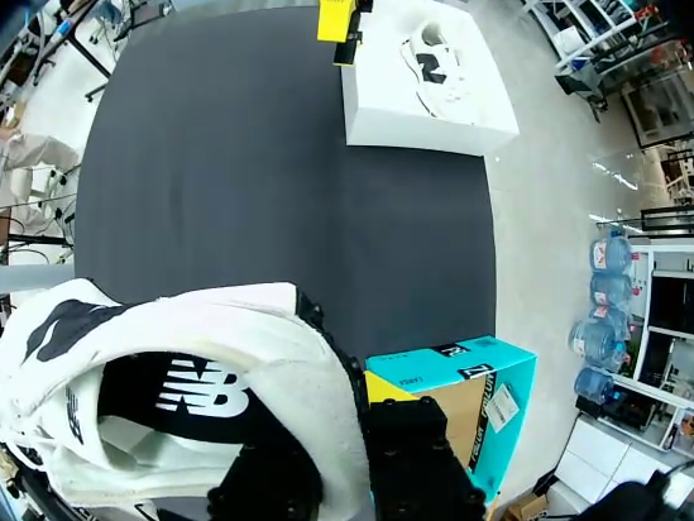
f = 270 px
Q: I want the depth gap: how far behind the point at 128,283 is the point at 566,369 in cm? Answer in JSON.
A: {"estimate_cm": 109.6}
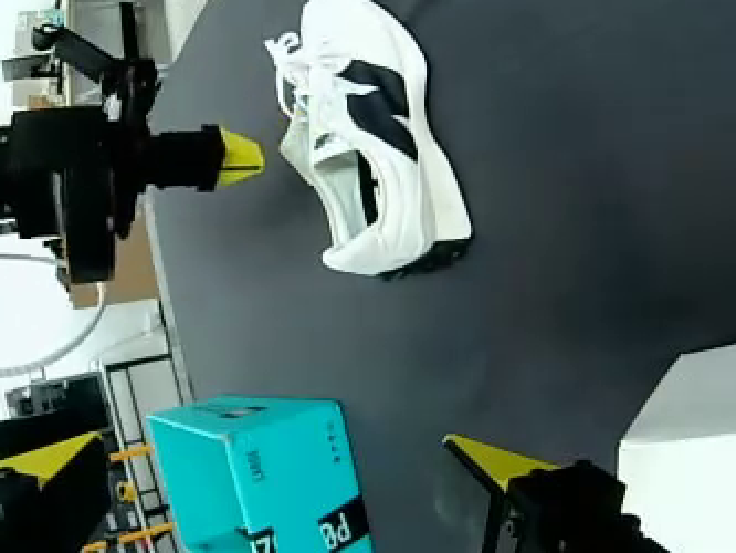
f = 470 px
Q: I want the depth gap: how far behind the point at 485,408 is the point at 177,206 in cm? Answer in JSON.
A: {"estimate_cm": 51.6}
